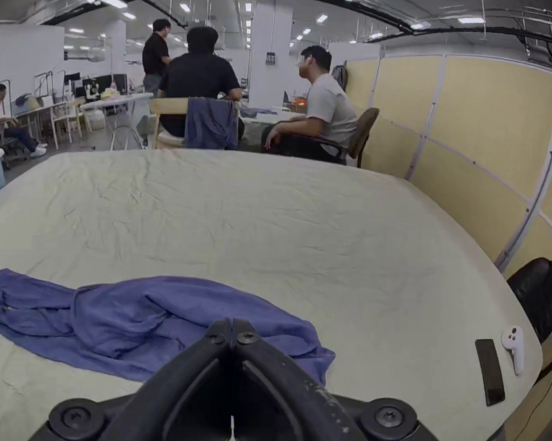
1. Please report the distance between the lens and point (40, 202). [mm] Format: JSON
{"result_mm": 455}
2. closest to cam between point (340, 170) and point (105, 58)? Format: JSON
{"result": "point (340, 170)"}
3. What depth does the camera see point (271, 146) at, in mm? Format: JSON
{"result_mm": 1434}
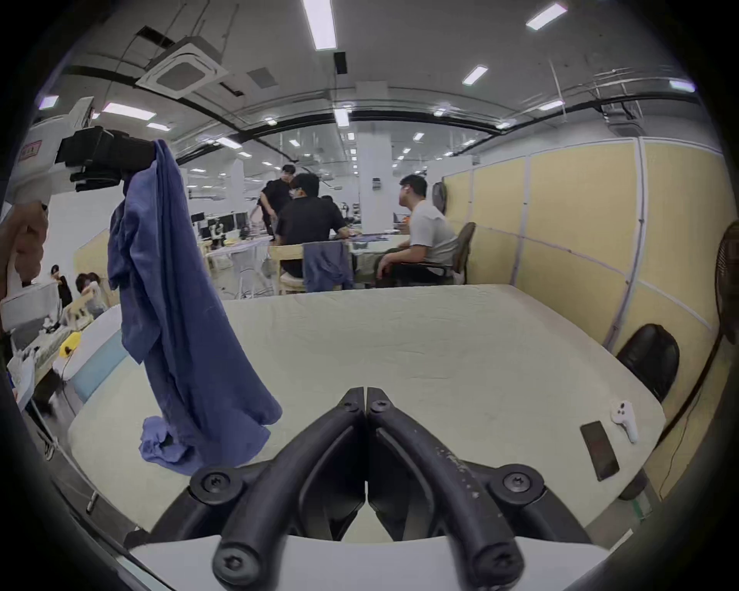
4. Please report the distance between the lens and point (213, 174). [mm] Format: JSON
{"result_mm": 5630}
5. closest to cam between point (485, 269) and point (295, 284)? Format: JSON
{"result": "point (295, 284)"}
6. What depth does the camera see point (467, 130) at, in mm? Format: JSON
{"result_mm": 5599}
